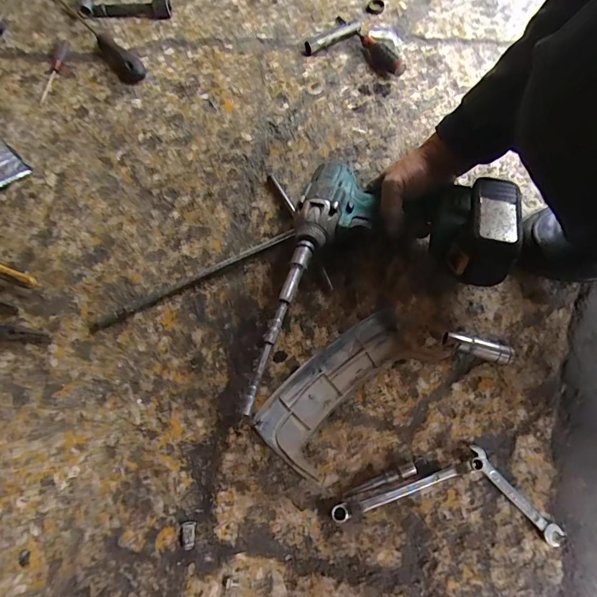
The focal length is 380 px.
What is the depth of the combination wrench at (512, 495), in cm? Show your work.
Edges: (469, 447), (561, 541)
True span across the view ≈ 13.9 cm
Span in the image = √((561 − 469)² + (541 − 447)²) = 132 px
Distance from the camera = focal length × true span / span in the image = 380 × 13.9 / 132 = 40.0 cm
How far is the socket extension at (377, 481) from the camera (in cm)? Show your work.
Edges: (344, 497), (416, 466)
True span across the view ≈ 8.4 cm
Span in the image = √((416 − 344)² + (497 − 466)²) = 78 px
Distance from the camera = focal length × true span / span in the image = 380 × 8.4 / 78 = 40.9 cm
